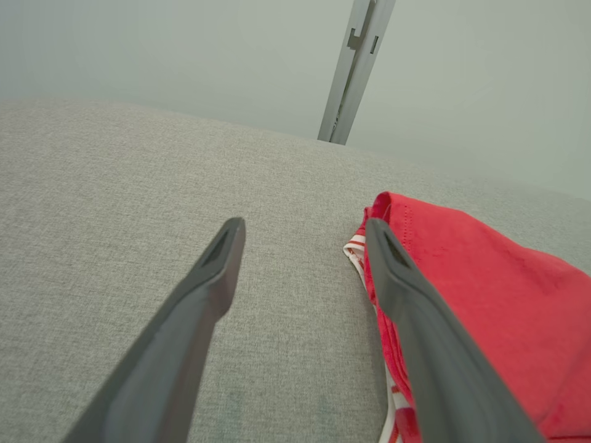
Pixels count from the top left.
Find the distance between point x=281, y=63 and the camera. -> 63.2 centimetres
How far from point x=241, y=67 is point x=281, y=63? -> 8.7 centimetres
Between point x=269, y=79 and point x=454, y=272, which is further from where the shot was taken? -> point x=269, y=79
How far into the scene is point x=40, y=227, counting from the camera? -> 20.7 centimetres
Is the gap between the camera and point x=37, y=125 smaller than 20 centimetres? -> no
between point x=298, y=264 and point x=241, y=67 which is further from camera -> point x=241, y=67
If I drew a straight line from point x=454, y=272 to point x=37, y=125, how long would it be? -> 42.3 centimetres
